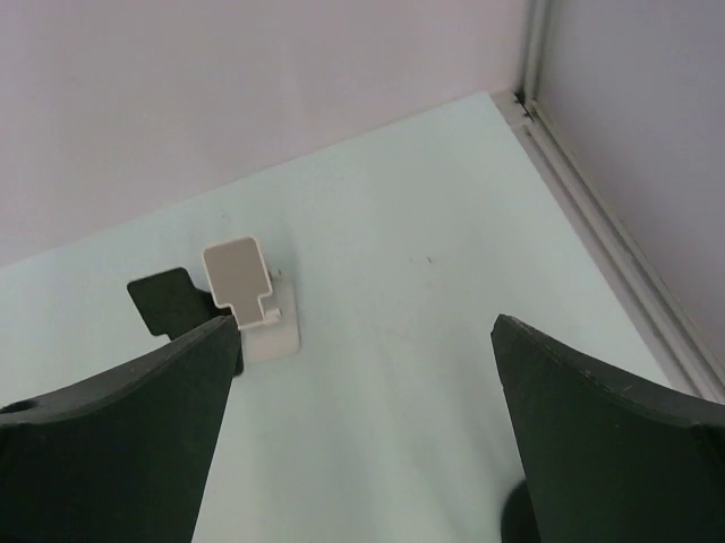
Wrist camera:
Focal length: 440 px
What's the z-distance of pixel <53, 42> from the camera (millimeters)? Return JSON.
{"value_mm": 434}
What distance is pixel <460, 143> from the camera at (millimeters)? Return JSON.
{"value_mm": 611}
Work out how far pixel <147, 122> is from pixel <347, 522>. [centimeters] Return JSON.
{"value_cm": 50.9}
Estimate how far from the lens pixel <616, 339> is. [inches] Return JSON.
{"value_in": 18.0}
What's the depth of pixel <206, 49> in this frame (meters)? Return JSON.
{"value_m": 0.482}
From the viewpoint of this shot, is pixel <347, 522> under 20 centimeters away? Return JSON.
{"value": false}
